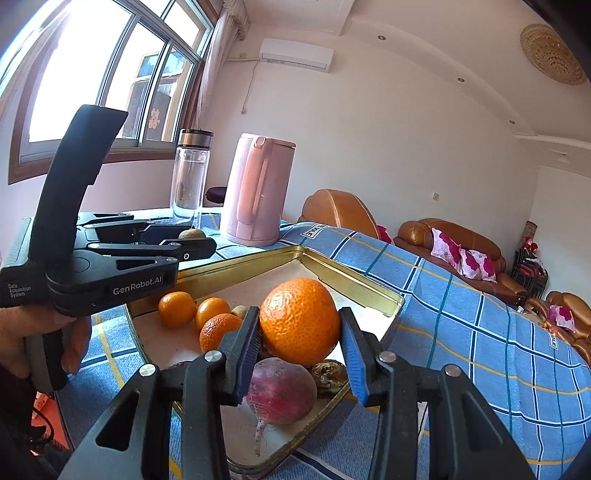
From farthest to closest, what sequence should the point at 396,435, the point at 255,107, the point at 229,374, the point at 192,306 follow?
the point at 255,107
the point at 192,306
the point at 229,374
the point at 396,435

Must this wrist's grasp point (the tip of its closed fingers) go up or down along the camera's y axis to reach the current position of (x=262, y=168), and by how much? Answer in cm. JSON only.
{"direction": "up", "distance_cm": 18.4}

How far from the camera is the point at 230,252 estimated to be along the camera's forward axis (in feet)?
1.319

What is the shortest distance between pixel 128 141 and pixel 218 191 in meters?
1.042

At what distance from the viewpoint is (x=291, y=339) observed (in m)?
0.095

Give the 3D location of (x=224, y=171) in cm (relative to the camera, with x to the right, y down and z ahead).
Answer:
(-84.5, -94.3, 236.9)

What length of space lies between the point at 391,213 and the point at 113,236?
2.780 m

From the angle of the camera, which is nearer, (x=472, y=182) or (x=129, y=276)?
(x=129, y=276)

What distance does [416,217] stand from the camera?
2563 mm

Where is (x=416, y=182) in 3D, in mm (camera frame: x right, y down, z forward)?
(1452, -882, 2409)

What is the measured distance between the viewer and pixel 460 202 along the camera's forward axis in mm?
2466

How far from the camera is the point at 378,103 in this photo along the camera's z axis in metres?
2.065

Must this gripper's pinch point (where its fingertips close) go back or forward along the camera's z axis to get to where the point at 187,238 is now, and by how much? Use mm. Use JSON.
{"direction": "forward", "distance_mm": 43}

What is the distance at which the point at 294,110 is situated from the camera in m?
2.122

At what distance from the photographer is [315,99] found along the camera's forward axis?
206.7 cm

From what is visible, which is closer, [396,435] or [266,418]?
[396,435]

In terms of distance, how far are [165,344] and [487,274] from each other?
10.113ft

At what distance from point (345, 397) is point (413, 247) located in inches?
93.68

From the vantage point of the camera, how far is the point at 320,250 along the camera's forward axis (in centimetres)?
45.6

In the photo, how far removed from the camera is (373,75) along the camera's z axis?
192.1 centimetres

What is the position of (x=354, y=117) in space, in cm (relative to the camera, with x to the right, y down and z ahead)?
(62.7, -153.0, 214.7)

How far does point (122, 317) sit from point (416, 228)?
8.824 ft

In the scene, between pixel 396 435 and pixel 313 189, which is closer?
pixel 396 435

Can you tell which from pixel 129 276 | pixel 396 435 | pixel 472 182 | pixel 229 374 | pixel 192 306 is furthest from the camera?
pixel 472 182

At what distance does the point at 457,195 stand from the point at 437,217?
455 mm

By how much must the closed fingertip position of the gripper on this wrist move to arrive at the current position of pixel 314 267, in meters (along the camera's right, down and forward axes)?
(0.025, -0.014, 0.241)

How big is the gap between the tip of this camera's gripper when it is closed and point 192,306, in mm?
127
